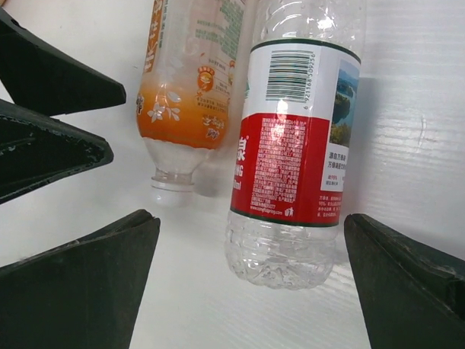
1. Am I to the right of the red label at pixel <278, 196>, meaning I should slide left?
No
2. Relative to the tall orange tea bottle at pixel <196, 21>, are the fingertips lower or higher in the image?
Lower
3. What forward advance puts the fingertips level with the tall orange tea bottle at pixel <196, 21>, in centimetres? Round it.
12 cm
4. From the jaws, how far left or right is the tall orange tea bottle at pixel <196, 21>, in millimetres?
Left: 35 mm
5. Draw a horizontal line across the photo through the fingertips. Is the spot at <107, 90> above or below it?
Above
